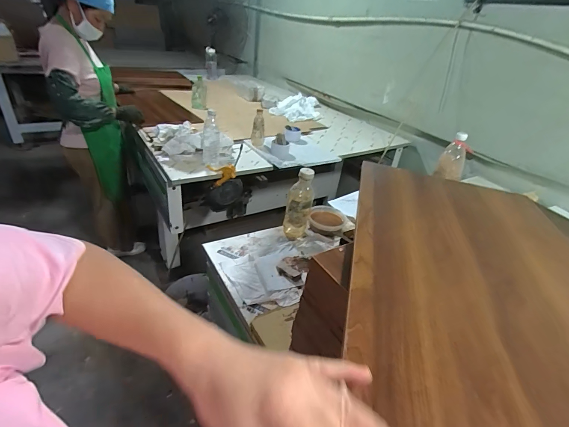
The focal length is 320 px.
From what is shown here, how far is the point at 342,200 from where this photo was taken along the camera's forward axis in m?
1.200

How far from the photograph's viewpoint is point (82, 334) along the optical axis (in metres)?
1.497

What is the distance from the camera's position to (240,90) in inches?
86.15

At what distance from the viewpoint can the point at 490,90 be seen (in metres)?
1.560

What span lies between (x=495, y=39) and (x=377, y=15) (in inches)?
29.45

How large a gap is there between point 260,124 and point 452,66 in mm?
1031

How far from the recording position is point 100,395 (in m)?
1.313

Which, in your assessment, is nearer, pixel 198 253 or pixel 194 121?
pixel 194 121

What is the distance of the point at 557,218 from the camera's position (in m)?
1.233

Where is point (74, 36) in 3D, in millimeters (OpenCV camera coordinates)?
(-904, -764, 1367)

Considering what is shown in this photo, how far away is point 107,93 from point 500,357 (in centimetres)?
174.2

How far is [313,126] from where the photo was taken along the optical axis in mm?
1910

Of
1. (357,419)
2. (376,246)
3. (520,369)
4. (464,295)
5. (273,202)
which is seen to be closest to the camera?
(357,419)

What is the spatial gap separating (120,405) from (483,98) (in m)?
2.170

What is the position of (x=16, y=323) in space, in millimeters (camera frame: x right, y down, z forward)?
(-214, 88, 253)

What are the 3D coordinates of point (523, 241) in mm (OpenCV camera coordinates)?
(385, 45, 511)

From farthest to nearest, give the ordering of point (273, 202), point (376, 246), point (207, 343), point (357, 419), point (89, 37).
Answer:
point (273, 202)
point (89, 37)
point (376, 246)
point (207, 343)
point (357, 419)

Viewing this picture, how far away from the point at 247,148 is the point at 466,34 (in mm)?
1162

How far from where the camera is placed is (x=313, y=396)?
0.750 feet

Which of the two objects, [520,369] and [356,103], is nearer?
[520,369]

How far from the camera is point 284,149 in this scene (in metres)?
1.445

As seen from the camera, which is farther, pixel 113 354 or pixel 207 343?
pixel 113 354

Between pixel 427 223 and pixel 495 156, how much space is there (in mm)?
1415
